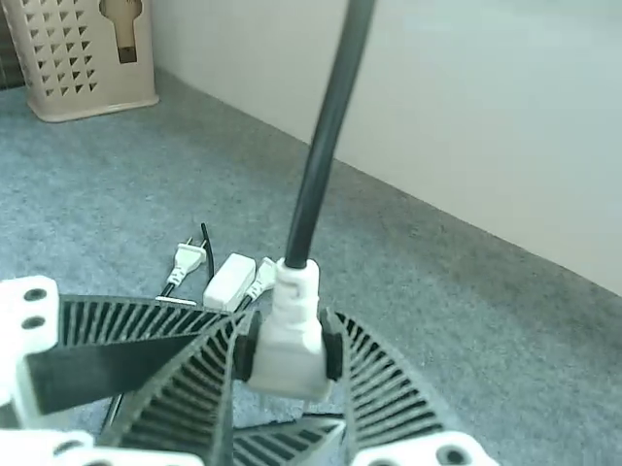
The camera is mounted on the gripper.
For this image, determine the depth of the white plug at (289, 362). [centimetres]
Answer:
11.8cm
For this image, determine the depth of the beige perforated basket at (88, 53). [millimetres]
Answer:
493mm
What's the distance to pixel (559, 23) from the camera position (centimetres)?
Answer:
34.9cm
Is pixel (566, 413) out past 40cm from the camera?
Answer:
nope
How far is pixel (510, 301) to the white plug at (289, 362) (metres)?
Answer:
0.314m
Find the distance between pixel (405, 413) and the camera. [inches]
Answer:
3.4in
